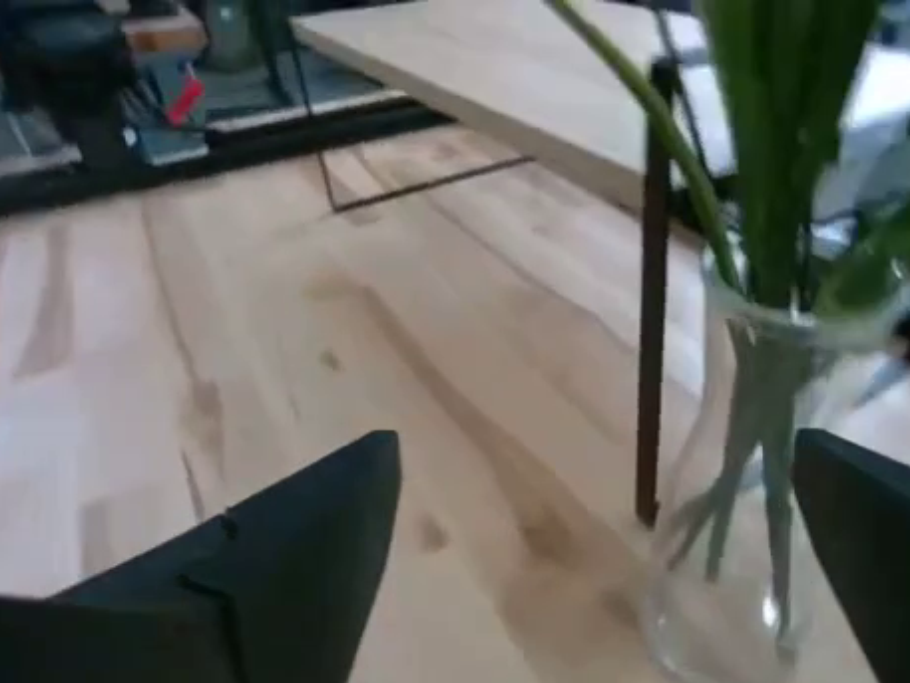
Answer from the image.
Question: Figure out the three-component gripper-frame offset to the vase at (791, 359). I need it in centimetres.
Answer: right by 4.3 centimeters, up by 0.3 centimeters and forward by 4.1 centimeters

